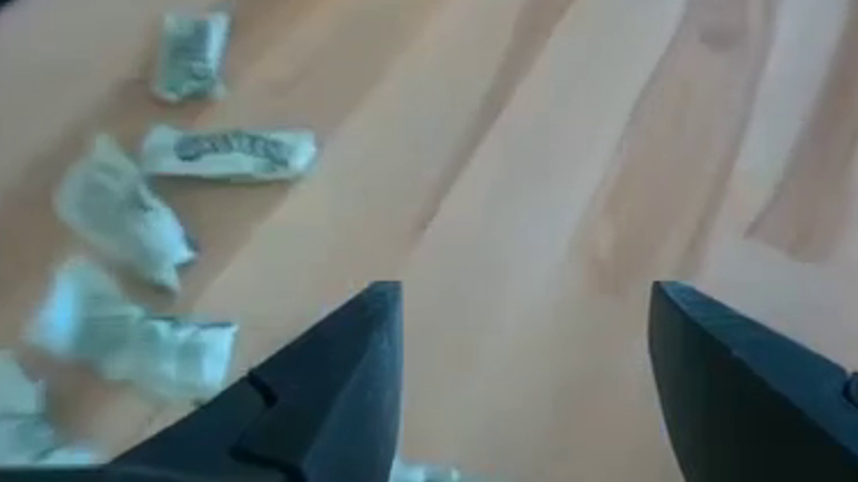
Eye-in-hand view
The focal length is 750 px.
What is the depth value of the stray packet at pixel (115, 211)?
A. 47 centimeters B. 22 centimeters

B

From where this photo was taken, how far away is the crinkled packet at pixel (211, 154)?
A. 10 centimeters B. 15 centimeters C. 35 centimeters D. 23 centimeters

D

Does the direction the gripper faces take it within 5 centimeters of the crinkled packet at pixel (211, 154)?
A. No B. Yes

A

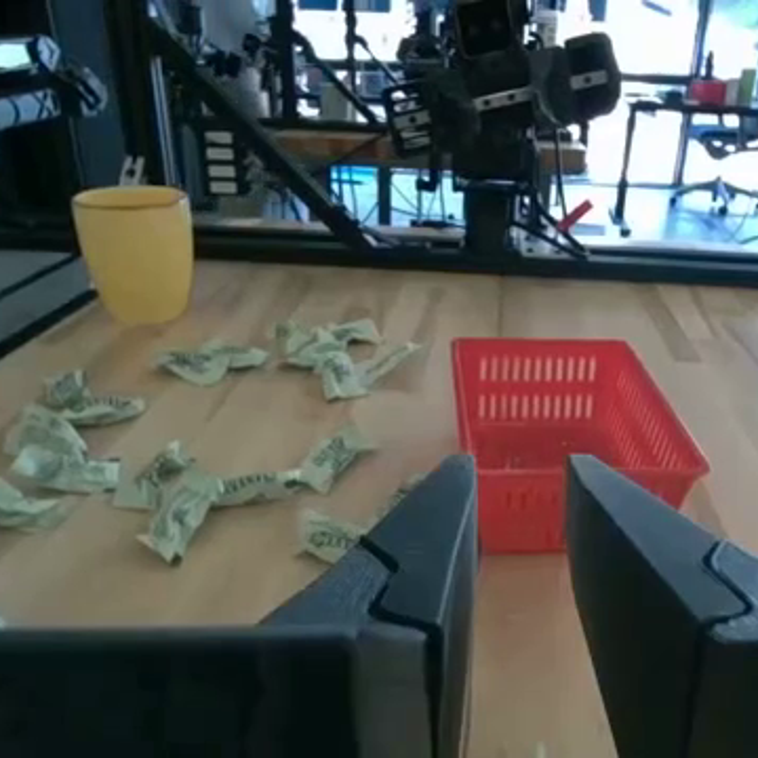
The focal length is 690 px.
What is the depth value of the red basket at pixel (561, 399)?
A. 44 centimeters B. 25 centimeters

A

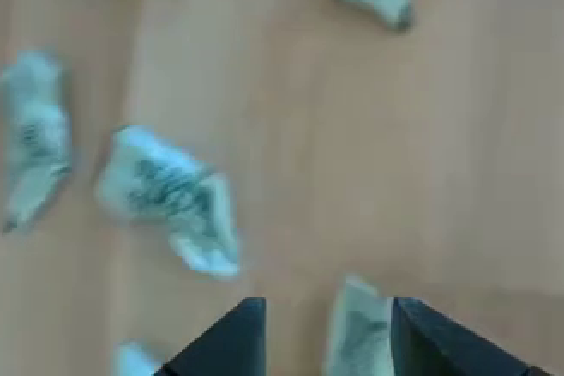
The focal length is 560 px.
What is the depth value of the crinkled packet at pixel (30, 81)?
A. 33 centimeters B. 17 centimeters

B

